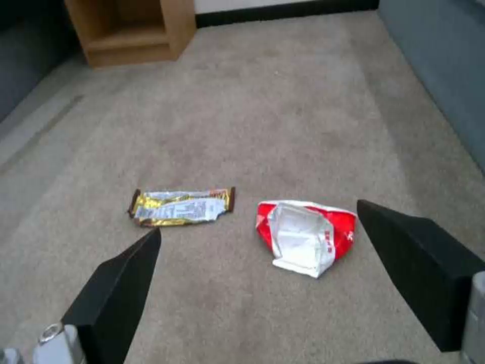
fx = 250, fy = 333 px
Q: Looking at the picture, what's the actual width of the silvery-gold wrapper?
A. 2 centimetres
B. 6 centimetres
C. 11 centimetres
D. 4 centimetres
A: B.
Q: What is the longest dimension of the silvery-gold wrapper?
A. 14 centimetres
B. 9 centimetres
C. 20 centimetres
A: C.
